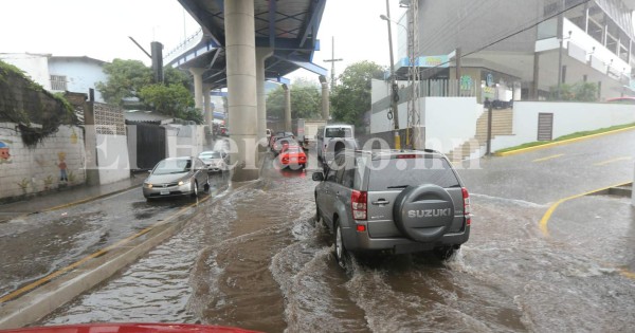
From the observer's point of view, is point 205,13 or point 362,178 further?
point 205,13

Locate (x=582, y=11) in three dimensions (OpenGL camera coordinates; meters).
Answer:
(22.26, 13.06, -33.28)

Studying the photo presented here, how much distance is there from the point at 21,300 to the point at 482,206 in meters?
9.50

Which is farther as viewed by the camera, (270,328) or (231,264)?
(231,264)

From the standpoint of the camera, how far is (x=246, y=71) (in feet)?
56.5

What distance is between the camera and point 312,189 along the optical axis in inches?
554

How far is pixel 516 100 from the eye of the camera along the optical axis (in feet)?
69.5

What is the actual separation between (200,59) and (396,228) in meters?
44.1

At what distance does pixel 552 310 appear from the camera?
4137 millimetres

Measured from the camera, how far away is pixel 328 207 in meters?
6.49

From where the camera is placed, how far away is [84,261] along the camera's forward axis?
5.90m

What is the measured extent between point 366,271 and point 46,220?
843cm

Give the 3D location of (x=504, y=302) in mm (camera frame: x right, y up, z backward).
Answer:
(2062, -1507, -4375)

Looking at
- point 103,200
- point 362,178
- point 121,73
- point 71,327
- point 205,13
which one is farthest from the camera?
point 121,73

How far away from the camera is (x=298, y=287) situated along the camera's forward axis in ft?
16.3

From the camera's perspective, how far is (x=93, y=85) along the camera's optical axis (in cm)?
4084

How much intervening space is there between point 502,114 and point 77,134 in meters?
20.1

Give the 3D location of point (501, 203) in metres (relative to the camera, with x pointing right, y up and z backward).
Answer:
(4.87, -0.98, -10.52)

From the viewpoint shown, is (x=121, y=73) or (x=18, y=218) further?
(x=121, y=73)

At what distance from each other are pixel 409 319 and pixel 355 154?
265 cm

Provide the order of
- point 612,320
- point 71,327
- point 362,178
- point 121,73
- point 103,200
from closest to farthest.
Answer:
point 71,327 → point 612,320 → point 362,178 → point 103,200 → point 121,73

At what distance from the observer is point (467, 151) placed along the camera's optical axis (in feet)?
65.3

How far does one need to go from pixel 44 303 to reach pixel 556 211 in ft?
31.8
